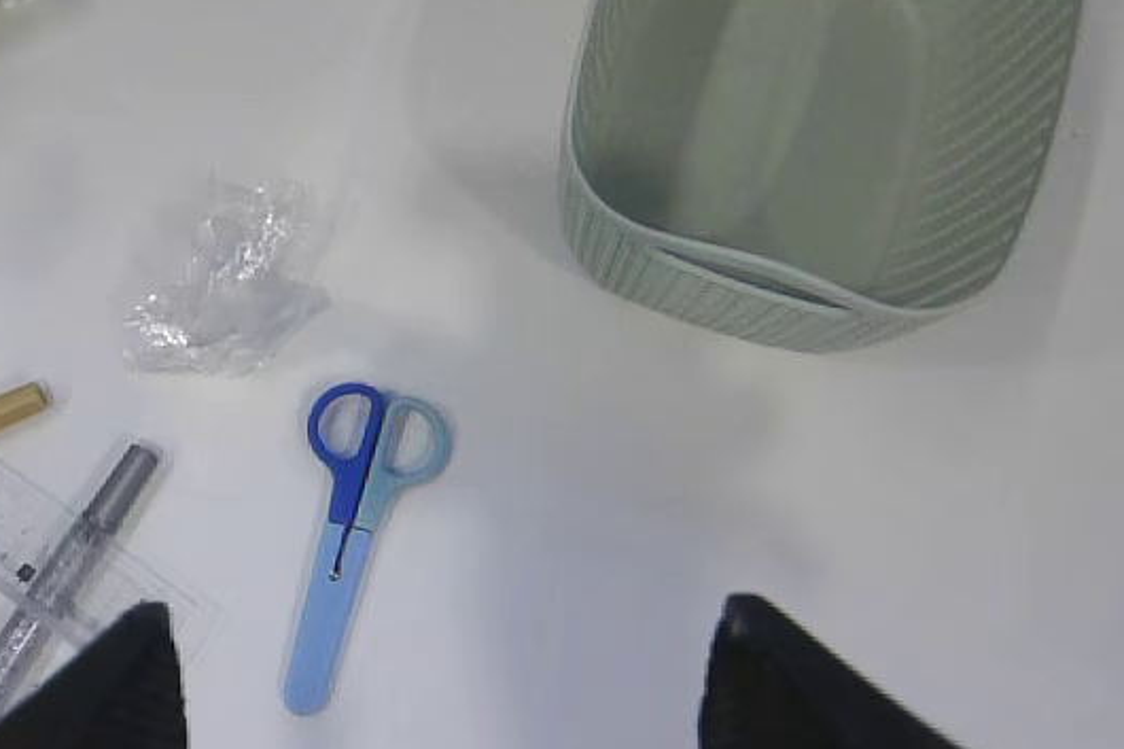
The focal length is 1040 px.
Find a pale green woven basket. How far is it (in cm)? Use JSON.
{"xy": [828, 132], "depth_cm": 43.7}
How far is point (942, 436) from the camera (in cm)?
40.7
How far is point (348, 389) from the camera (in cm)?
40.3
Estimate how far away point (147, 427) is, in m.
0.404
